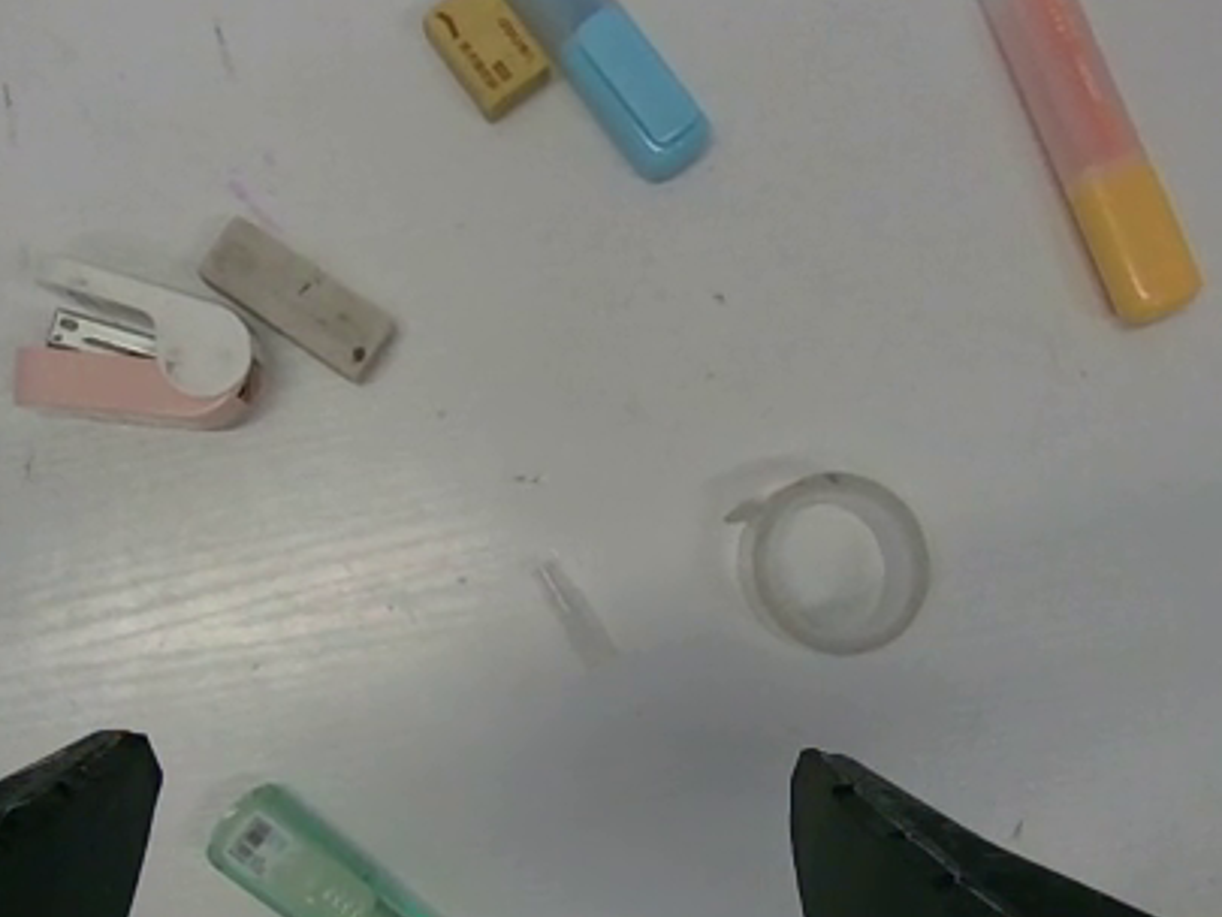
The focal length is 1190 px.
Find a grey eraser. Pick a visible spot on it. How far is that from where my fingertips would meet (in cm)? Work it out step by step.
Where the fingertips would meet: at (464, 768), depth ≈ 14.9 cm
Grey eraser: at (297, 303), depth ≈ 33.0 cm
Ahead = object depth - fingertip depth = 33.0 - 14.9 = 18.1 cm
Right of the fingertips ≈ -5.4 cm
Down from the fingertips ≈ -10.9 cm
Total distance = √(ahead² + right² + down²) = √(18.1² + (-5.4)² + (-10.9)²) = 21.8 cm
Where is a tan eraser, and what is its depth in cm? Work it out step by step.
Pixel: (490, 46)
Edge pixels: (454, 71), (520, 23)
Apparent span = √((520 - 454)² + (71 - 23)²) = 82 px
Real span ≈ 2.3 cm
Depth = focal length · real span / apparent span = 1190 · 2.3 / 82 = 33.4 cm
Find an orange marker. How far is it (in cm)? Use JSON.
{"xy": [1087, 122], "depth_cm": 33.2}
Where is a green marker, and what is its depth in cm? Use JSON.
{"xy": [348, 906], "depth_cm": 33.1}
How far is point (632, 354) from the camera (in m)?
0.344
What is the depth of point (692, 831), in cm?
34.5
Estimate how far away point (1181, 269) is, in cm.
33.1
